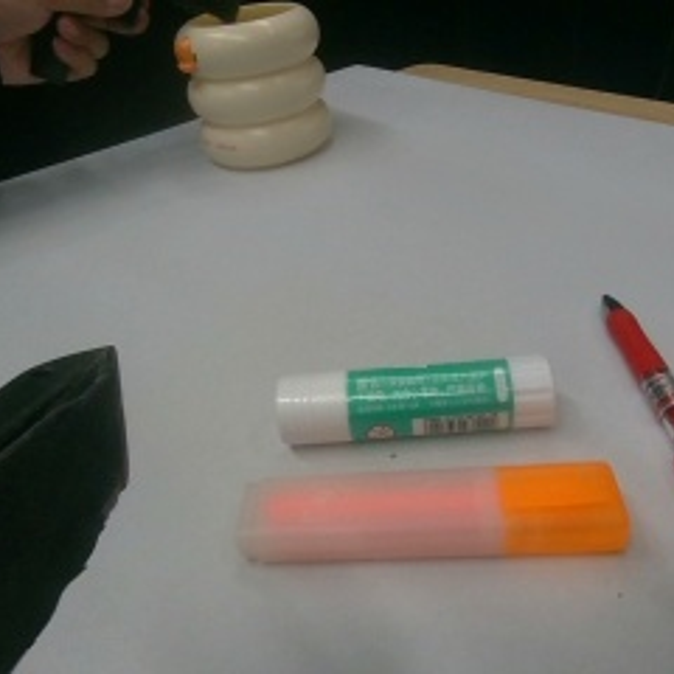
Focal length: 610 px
Determine whether the green label is narrower than 0.4 inches.
A. No
B. Yes
A
Judging by the image, how wide do you think the highlighter at [543, 509] is?
A. 2 inches
B. 5 inches
C. 1 inch
C
Counting whichever dimension is longest, which is bigger, the green label or the highlighter at [543, 509]?
A. the highlighter
B. the green label
A
Compare the depth of the green label and the highlighter at [543, 509]; which is closer to the camera?
A. the green label
B. the highlighter
B
